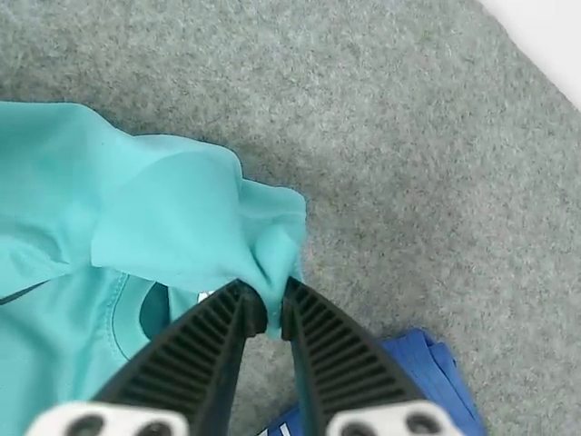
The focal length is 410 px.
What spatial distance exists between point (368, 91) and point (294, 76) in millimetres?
54

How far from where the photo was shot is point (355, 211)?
0.938ft

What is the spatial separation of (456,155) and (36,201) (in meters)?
0.271

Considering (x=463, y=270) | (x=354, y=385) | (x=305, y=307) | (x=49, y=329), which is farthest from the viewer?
(x=463, y=270)

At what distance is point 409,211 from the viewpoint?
0.300m

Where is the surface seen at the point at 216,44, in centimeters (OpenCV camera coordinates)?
(-5.1, -10.7, 25.3)

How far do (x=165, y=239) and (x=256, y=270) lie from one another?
0.040 m

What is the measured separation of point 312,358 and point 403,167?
0.739 feet

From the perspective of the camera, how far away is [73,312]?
0.217 meters

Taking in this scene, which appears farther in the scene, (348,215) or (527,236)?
(527,236)

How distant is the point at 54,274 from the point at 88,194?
0.049m

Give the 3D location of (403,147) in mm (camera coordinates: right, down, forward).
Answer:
(75, -51, 296)

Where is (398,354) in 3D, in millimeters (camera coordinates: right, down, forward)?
(66, 91, 273)

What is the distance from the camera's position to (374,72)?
28.7 cm

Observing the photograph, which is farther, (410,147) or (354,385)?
(410,147)

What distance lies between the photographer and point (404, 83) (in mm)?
295

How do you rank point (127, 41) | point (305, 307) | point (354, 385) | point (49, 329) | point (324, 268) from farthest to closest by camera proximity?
1. point (324, 268)
2. point (127, 41)
3. point (49, 329)
4. point (305, 307)
5. point (354, 385)

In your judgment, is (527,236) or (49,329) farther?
(527,236)

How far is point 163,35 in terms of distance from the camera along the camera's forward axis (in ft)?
0.800

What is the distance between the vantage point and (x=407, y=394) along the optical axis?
0.082 meters

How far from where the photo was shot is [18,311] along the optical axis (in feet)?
0.683

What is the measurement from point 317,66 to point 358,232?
0.381ft

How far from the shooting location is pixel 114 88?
23.7cm
